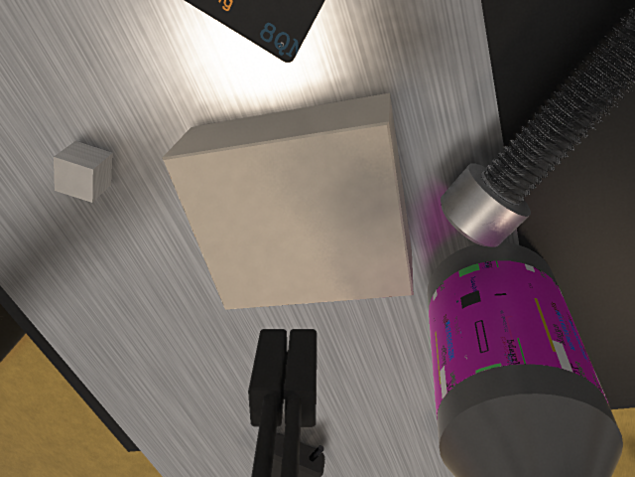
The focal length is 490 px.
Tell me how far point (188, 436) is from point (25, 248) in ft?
0.568

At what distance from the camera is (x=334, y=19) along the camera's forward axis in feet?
0.603

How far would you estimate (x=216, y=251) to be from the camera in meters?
0.210

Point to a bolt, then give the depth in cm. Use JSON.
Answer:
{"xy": [540, 146], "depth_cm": 17.6}

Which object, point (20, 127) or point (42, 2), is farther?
point (20, 127)

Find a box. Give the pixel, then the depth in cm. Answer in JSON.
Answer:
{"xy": [298, 204], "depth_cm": 19.1}

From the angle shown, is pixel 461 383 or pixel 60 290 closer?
pixel 461 383

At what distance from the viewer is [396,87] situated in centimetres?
19.5

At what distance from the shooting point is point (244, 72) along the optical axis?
0.654 ft

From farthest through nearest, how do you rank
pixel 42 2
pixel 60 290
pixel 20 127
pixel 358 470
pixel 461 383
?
pixel 358 470 → pixel 60 290 → pixel 20 127 → pixel 42 2 → pixel 461 383

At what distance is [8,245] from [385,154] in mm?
221

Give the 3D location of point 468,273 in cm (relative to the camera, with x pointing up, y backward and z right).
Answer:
(-1.6, -21.5, 6.7)

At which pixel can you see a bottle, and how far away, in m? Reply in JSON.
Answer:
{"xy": [514, 372], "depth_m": 0.165}

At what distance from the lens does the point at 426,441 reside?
31.8cm

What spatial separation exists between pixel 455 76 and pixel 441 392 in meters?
0.121

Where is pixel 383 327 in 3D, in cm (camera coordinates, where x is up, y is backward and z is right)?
(-4.9, -26.7, 3.6)

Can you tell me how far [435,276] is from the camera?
23.7 centimetres

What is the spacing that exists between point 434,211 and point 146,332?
0.611ft

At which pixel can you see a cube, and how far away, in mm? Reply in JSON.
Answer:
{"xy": [82, 171], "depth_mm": 216}

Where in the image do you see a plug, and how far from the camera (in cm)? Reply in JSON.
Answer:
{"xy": [307, 461], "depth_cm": 32.6}

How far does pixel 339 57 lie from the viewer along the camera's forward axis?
19.1cm

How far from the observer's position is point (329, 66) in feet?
0.635
